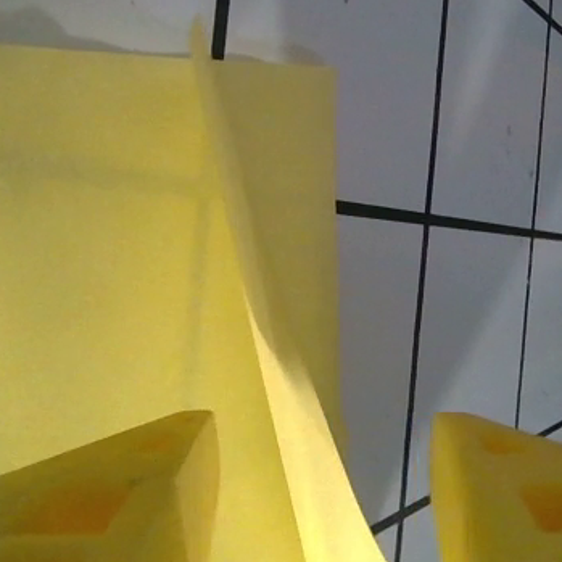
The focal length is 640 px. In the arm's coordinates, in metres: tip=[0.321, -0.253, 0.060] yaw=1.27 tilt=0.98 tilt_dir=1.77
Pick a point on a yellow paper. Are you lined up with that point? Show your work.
Yellow paper: at (147, 229)
Going straight down, the gripper lands at: (116, 376)
Offset right in the image ~ 0.008 m
Offset up in the image ~ 0.029 m
Image right, in the arm's axes = (cos(yaw), sin(yaw)) = (cos(1.27), sin(1.27)) = (0.296, 0.955)
Image up, in the arm's axes = (-sin(yaw), cos(yaw)) = (-0.955, 0.296)
Move = offset right * image right + offset up * image up = 0.008 * (0.296, 0.955) + 0.029 * (-0.955, 0.296) = (-0.025, 0.016) m
Target = tip + move = (0.321, -0.253) + (-0.025, 0.016) = (0.296, -0.237) m
Distance to move = sqrt((-0.025)**2 + 0.016**2) = 0.030 m
Lined up (within 0.02 m)? 0.030 >= 0.02, so no
